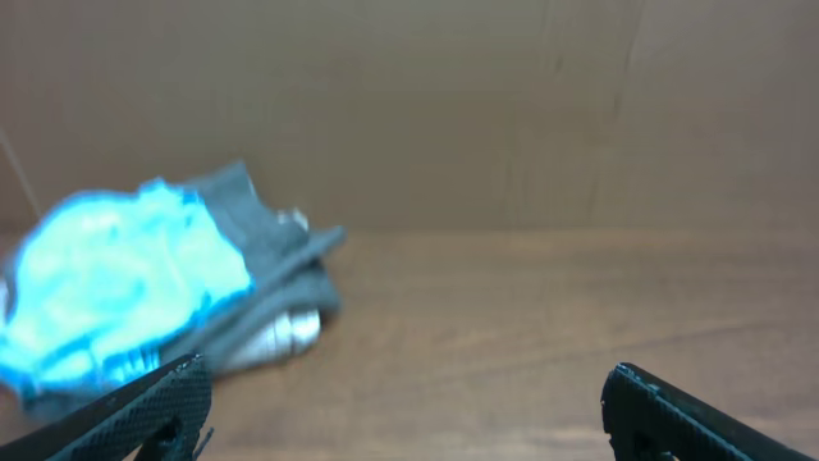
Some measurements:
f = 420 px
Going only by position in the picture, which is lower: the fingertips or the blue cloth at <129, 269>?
The fingertips
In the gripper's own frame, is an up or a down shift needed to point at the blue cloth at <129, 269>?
Down
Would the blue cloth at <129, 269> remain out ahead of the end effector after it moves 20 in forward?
No
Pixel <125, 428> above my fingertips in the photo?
No
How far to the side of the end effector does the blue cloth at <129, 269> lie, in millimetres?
Left 233 mm
